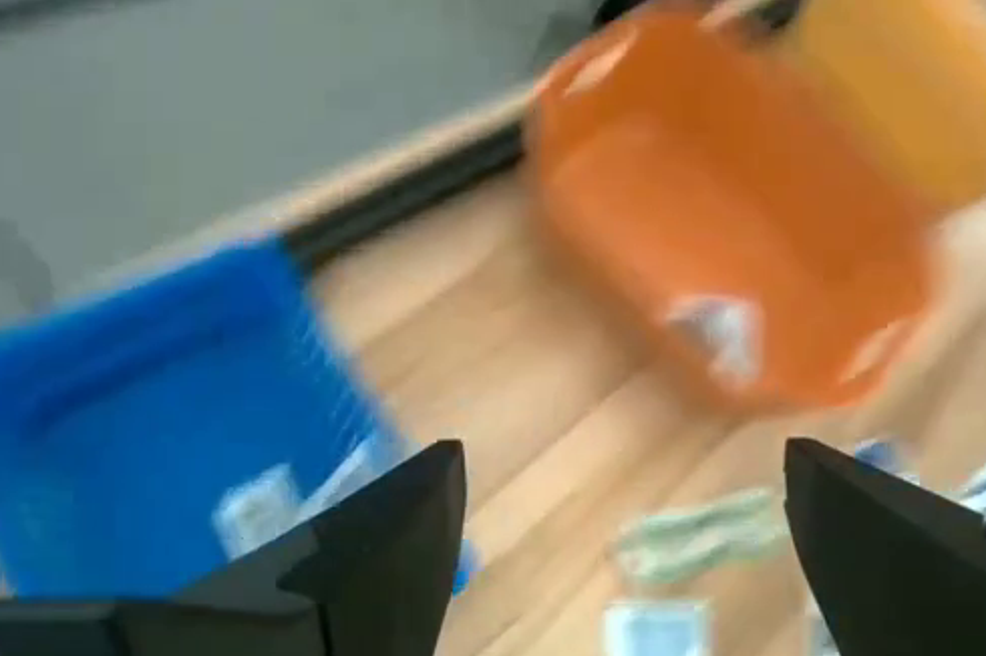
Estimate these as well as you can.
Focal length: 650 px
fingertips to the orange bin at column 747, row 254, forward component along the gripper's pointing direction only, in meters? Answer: I'd say 0.289 meters.
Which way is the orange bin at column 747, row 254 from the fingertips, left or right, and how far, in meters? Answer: I'd say 0.094 meters right.
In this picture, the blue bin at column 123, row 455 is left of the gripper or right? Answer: Left, no doubt.
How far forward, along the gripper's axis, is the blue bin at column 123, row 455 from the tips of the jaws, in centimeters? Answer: 12.4 centimeters along the approach axis.
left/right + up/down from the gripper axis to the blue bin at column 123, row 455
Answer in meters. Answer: Shift 0.183 meters left and 0.064 meters down.
